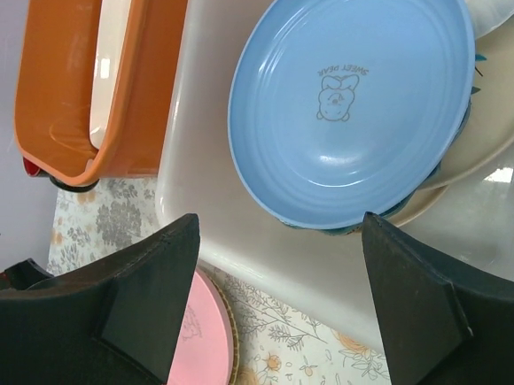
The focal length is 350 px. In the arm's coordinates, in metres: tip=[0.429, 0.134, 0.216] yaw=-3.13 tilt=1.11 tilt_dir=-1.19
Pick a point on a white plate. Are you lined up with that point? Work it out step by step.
White plate: pixel (512, 77)
Spot straight below the gripper: (411, 218)
Offset right in the picture ~ 0.081 m
Offset up in the picture ~ 0.098 m
Picture right, in the arm's axes = (cos(yaw), sin(yaw)) = (cos(-3.13), sin(-3.13)) = (-1.000, -0.012)
Picture up, in the arm's axes = (-sin(yaw), cos(yaw)) = (0.012, -1.000)
Move = offset right * picture right + offset up * picture up = 0.081 * (-1.000, -0.012) + 0.098 * (0.012, -1.000) = (-0.080, -0.099) m
Target = tip + move = (0.429, 0.134) + (-0.080, -0.099) = (0.349, 0.035) m
Length of the move = sqrt((-0.080)**2 + (-0.099)**2) = 0.127 m
Lined up (within 0.02 m)? 0.127 >= 0.02, so no
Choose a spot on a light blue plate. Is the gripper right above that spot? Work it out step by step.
Light blue plate: pixel (353, 81)
Spot straight below the gripper: (411, 218)
Offset right in the picture ~ -0.013 m
Offset up in the picture ~ 0.098 m
Picture right, in the arm's axes = (cos(yaw), sin(yaw)) = (cos(-3.13), sin(-3.13)) = (-1.000, -0.012)
Picture up, in the arm's axes = (-sin(yaw), cos(yaw)) = (0.012, -1.000)
Move = offset right * picture right + offset up * picture up = -0.013 * (-1.000, -0.012) + 0.098 * (0.012, -1.000) = (0.014, -0.098) m
Target = tip + move = (0.429, 0.134) + (0.014, -0.098) = (0.443, 0.036) m
Length of the move = sqrt(0.014**2 + (-0.098)**2) = 0.099 m
Lined up (within 0.02 m)? 0.099 >= 0.02, so no
